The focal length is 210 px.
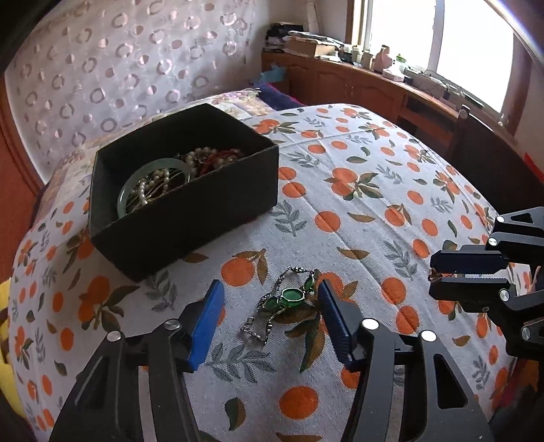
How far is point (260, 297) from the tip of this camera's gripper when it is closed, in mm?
10

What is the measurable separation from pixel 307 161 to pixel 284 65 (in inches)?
73.44

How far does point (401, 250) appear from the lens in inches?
5.68

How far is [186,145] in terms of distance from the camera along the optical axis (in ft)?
0.64

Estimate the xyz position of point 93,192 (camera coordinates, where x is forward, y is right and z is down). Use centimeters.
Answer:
(10.6, -12.6, -2.7)

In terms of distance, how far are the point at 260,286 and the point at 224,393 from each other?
2.82 inches

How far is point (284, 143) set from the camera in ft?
0.75

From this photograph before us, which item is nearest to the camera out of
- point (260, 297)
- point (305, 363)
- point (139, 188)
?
point (305, 363)

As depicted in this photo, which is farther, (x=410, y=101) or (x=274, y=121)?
(x=410, y=101)

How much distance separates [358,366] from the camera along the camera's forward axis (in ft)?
0.20

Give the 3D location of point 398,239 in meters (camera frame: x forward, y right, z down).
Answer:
(0.151, 0.105, 0.007)

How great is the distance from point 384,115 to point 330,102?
1.506 feet

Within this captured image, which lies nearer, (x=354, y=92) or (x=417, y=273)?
(x=417, y=273)

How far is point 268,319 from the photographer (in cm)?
11.6

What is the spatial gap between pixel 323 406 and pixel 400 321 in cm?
7.4

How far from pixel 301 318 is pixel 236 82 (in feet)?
7.16

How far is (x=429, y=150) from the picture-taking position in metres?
0.26

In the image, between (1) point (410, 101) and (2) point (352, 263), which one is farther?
(1) point (410, 101)

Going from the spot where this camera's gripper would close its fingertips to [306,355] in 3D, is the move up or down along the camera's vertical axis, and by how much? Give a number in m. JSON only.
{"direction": "down", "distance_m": 0.036}

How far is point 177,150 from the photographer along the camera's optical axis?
0.633 feet

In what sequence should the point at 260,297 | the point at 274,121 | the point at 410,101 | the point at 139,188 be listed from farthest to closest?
the point at 410,101 → the point at 274,121 → the point at 139,188 → the point at 260,297

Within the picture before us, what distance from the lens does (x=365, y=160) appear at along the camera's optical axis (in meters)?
0.22

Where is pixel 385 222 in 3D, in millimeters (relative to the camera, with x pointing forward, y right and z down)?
(161, 98, -8)

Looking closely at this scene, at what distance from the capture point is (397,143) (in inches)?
9.97

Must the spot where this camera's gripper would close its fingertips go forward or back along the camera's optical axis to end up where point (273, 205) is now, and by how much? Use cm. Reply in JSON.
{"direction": "forward", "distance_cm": 3.3}

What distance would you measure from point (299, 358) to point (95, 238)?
0.13m

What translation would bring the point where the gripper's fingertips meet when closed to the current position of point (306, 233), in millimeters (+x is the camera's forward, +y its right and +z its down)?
(23, 26, -33)
